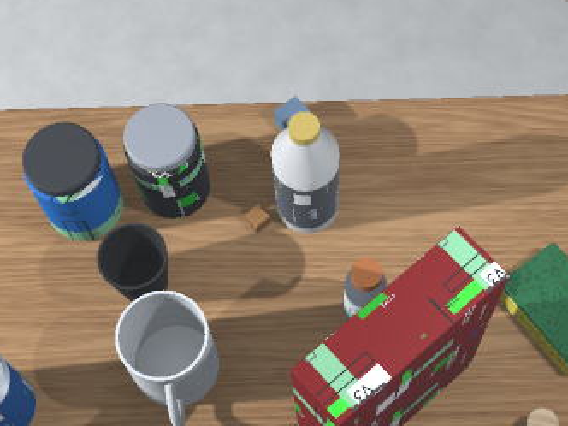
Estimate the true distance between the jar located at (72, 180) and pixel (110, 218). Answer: ~10.4 cm
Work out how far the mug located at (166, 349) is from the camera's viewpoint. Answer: ~115.0 cm
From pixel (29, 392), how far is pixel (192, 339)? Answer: ~17.5 cm
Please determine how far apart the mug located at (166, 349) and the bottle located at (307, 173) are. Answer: ~24.6 cm
